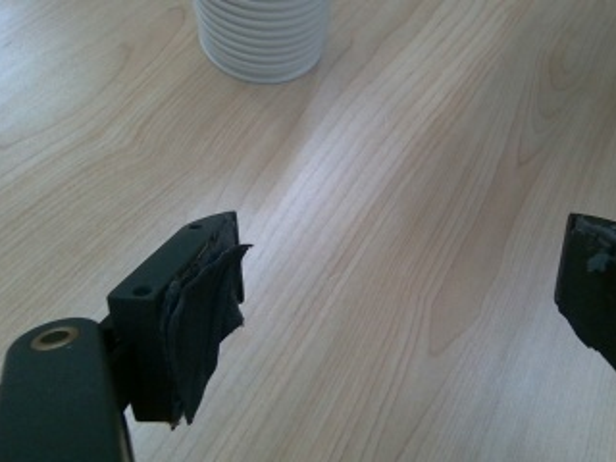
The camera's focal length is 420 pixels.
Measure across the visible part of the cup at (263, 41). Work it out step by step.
True size: about 6.8 cm
Opposite edges: (201, 41), (324, 41)
Apparent size = 324 - 201 = 123 px
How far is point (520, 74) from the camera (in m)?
0.28
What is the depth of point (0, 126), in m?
0.20
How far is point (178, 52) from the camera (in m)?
0.23
